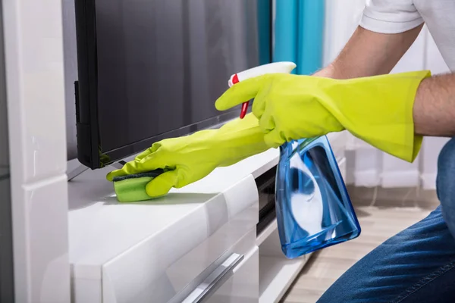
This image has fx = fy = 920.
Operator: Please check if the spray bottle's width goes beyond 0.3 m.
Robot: Nope.
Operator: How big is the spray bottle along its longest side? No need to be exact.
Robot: Around 0.3 m, longest side.
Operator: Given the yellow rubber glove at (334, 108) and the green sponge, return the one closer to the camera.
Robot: Closer: the yellow rubber glove
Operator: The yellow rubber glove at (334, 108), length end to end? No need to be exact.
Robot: It measures roughly 0.3 m.
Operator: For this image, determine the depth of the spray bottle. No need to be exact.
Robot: Roughly 1.5 m.
